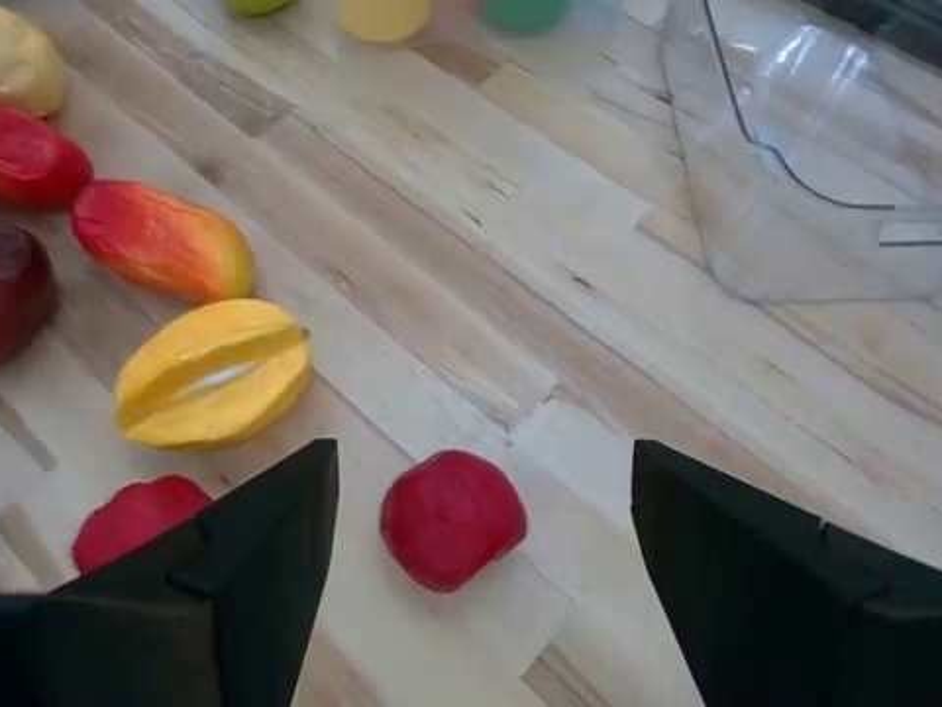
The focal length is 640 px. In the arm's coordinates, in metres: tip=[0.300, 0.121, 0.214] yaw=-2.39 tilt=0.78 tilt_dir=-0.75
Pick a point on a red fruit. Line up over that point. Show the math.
Red fruit: at (454, 515)
Where the gripper would land: (476, 570)
Offset right in the picture ~ -0.010 m
Offset up in the picture ~ 0.022 m
Picture right, in the arm's axes = (cos(yaw), sin(yaw)) = (cos(-2.39), sin(-2.39)) = (-0.731, -0.683)
Picture up, in the arm's axes = (-sin(yaw), cos(yaw)) = (0.683, -0.731)
Move = offset right * picture right + offset up * picture up = -0.010 * (-0.731, -0.683) + 0.022 * (0.683, -0.731) = (0.022, -0.009) m
New position = tip + move = (0.300, 0.121) + (0.022, -0.009) = (0.322, 0.112) m
Distance to move = sqrt(0.022**2 + (-0.009)**2) = 0.024 m
Lined up before moving (within 0.02 m)? 0.024 >= 0.02, so no
